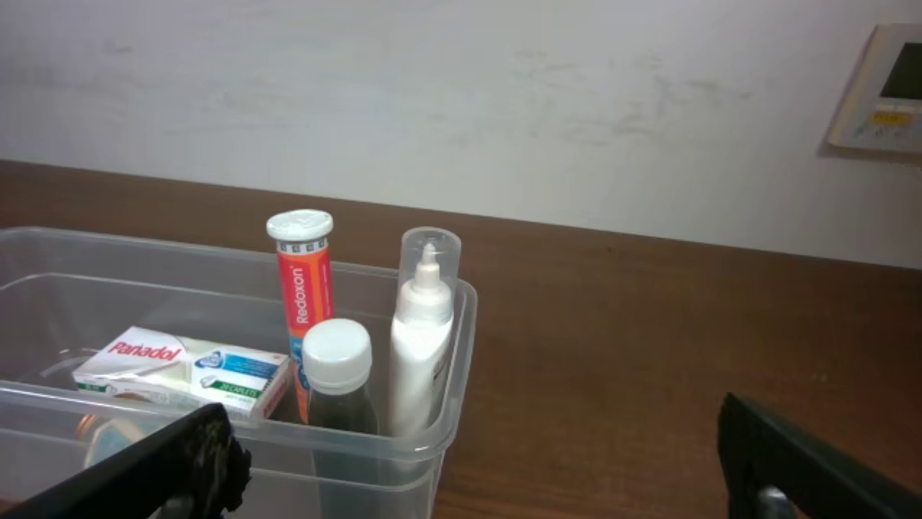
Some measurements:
Please tell me the depth of the container at <88, 283> as seen from the camera. Reply in plain English. Answer: The depth of the container at <88, 283> is 32.5 cm.
Could you tell me how far to the left or right the container at <88, 283> is from the fingers? Reply in plain English. Answer: The lateral offset of the container at <88, 283> from the gripper fingertips is 26.0 cm left.
How much reach is still needed along the approach axis to get level with the white bottle? Reply in plain English. Answer: The fingertips would draw level with the white bottle after a forward move of 13.2 cm.
Q: lateral offset of the white bottle from the end effector's fingertips. Reply in plain English. Answer: The side offset from the fingertips to the white bottle works out to 1.9 cm left.
